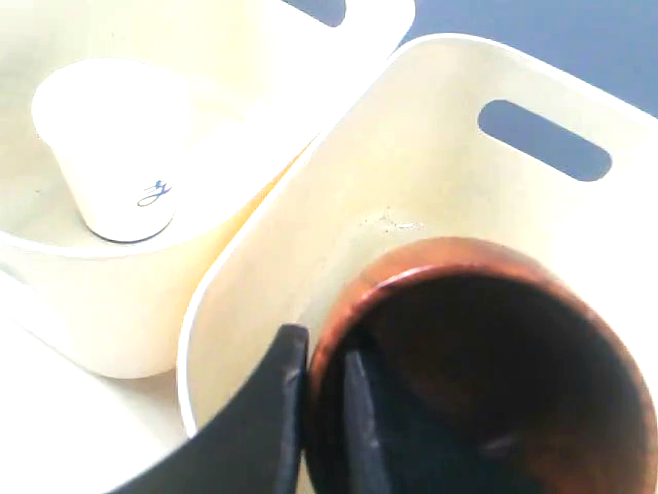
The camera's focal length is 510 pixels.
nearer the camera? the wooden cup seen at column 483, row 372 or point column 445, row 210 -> the wooden cup seen at column 483, row 372
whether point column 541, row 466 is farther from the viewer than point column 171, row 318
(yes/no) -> no
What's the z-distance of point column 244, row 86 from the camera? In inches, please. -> around 15.4 inches
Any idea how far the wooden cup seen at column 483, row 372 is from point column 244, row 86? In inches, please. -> around 12.5 inches
